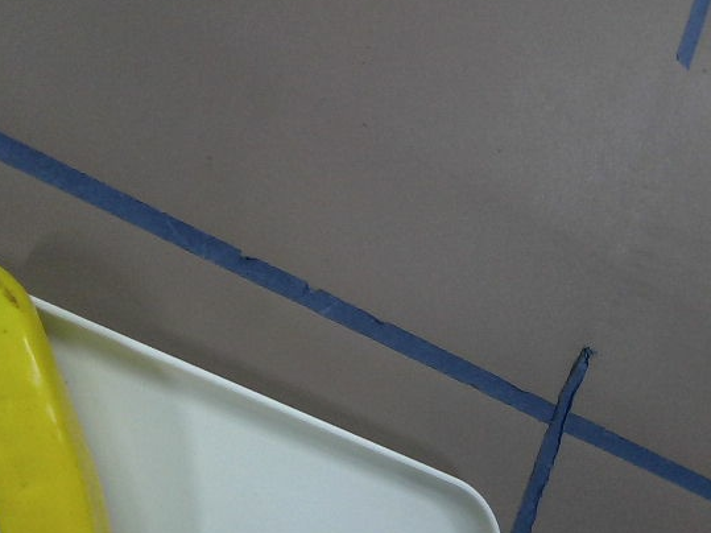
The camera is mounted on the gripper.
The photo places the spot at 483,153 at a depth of 29 cm.
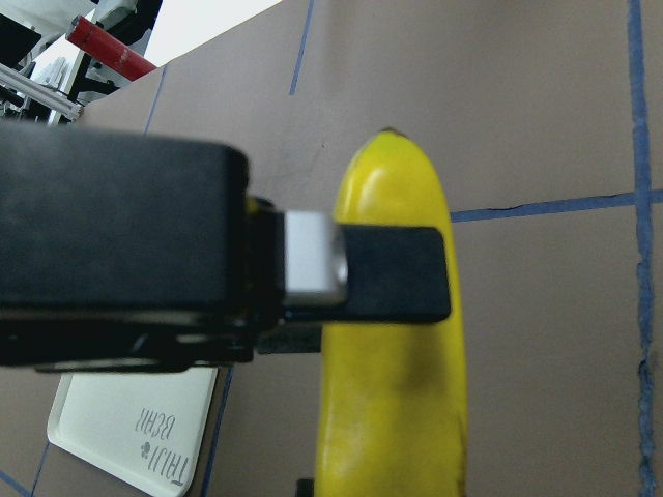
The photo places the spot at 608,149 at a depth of 36 cm.
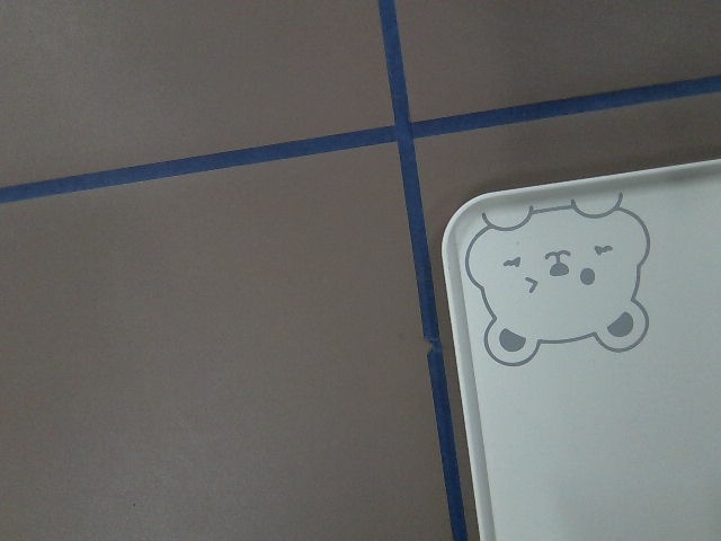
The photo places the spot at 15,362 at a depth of 35 cm.
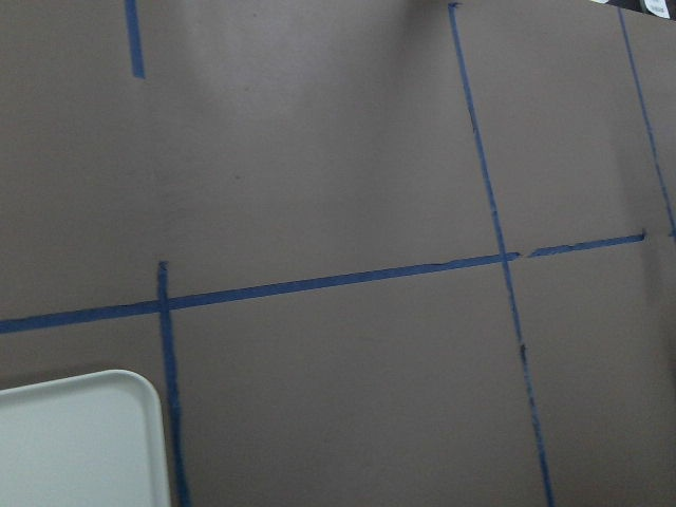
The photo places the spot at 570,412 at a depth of 61 cm.
